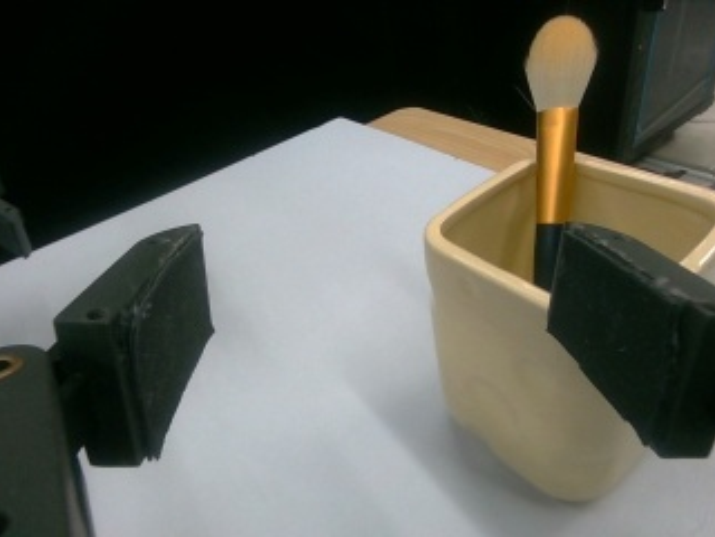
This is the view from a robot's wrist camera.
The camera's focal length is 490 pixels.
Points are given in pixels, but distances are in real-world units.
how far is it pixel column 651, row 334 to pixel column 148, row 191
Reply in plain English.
About 724 mm apart.
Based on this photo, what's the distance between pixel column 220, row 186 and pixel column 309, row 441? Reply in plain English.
I'd say 329 mm.
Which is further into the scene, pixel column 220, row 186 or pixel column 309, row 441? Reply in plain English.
I think pixel column 220, row 186.
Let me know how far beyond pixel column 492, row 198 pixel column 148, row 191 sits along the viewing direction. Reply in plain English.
Estimated 498 mm.
